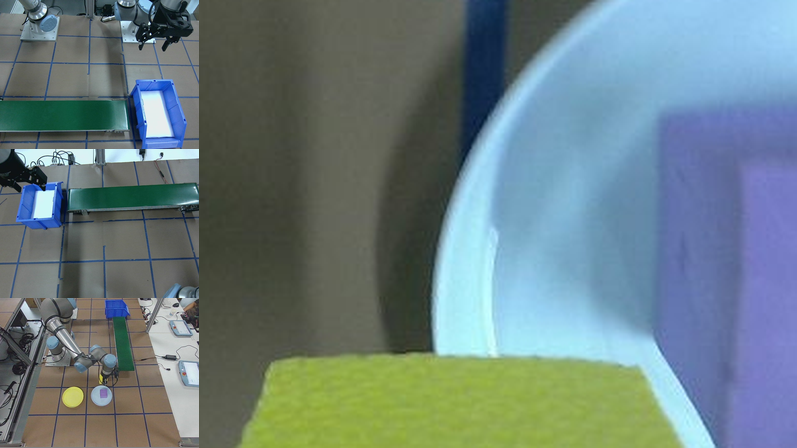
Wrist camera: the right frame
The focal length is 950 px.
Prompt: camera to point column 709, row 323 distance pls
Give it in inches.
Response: Around 8.3 inches.

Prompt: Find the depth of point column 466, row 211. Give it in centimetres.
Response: About 23.0 centimetres from the camera.

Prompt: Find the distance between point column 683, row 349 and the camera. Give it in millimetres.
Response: 229 millimetres, roughly.

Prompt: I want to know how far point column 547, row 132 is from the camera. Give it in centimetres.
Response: The camera is 23.0 centimetres from point column 547, row 132.

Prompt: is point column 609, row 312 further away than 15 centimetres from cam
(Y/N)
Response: Y

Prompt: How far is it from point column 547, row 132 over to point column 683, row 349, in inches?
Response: Straight line: 2.4 inches.

